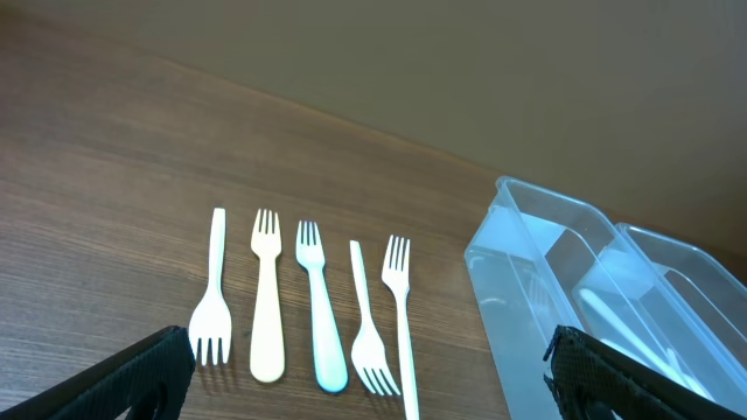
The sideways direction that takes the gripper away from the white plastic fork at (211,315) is right.
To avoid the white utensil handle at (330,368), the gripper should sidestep right.
